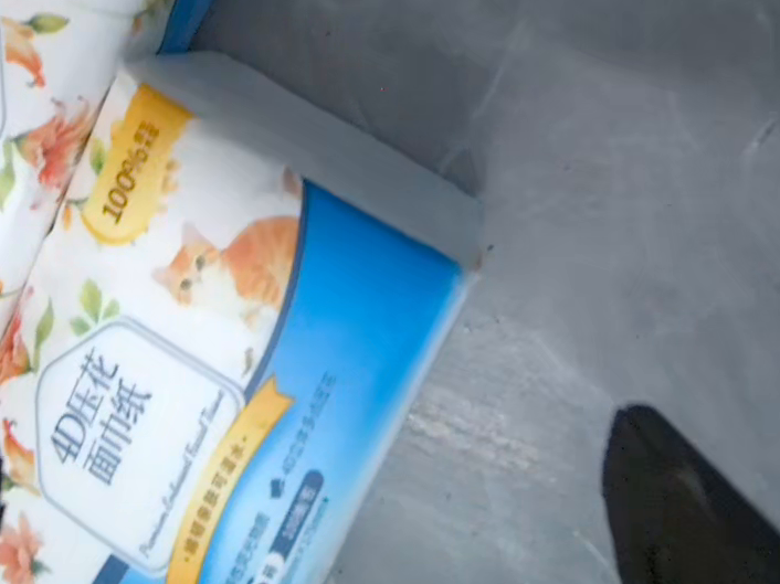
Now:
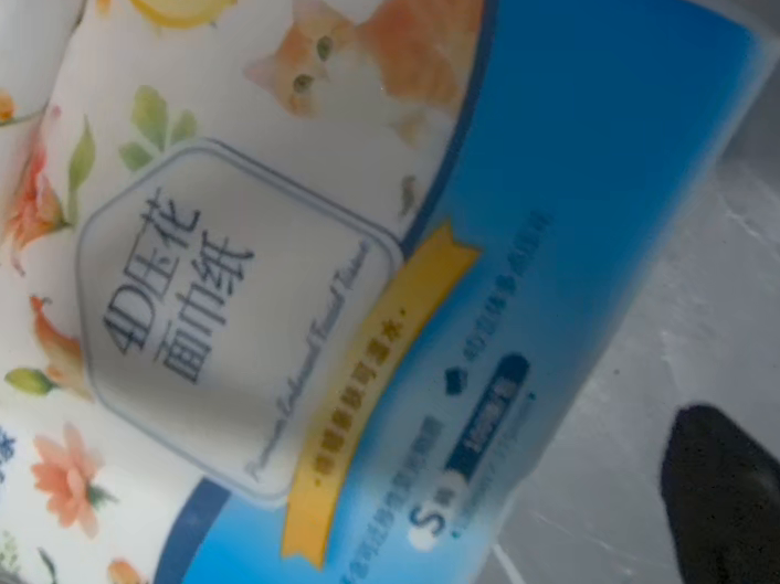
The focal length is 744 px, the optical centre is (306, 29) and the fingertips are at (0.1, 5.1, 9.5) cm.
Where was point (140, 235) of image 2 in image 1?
[79, 379]
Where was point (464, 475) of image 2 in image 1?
[282, 556]
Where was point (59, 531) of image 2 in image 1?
out of view
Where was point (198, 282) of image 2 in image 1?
[114, 413]
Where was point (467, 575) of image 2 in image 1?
out of view
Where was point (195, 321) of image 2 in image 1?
[111, 441]
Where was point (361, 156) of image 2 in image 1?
[220, 333]
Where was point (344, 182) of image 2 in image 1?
[209, 350]
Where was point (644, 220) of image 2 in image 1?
[391, 385]
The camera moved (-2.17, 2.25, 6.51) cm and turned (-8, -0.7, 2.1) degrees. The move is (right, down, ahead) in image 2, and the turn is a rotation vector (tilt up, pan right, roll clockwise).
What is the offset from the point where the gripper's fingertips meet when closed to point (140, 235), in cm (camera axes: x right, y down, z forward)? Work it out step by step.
Match in image 1: (79, 379)
Lens distortion: small, but non-square pixels can throw off triangulation
Depth ≈ 10.8 cm
Right of the camera ≈ -2.4 cm
Down from the camera ≈ 2.8 cm
Offset = (right, down, depth) - fingertips = (-2.4, 2.8, 10.8) - (0.1, 5.1, 9.5) = (-2.5, -2.3, 1.3) cm
Between the fingers? no
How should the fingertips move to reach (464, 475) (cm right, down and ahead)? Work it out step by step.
Match in image 1: (282, 556)
Lens distortion: small
With the camera's turn undone = (282, 556) rotated by (8, 0.7, -2.1) degrees = (309, 413)
Parallax in x = 309 - 464 = -155 px
Pixels from centre = 309 - 306 = 3 px
Depth = (focal length × move right - pixels from centre × move ahead) / parallax = (744 × (-2.17) - 3 × 6.51) / (-155) = (-1614.48 - 19.53) / (-155) = -1634.01 / (-155) = 10.5 cm
Right of the camera ≈ 2.2 cm
Down from the camera ≈ 5.9 cm
Offset = (right, down, depth) - fingertips = (2.2, 5.9, 10.5) - (0.1, 5.1, 9.5) = (2.1, 0.8, 1.0) cm
Between the fingers? maybe
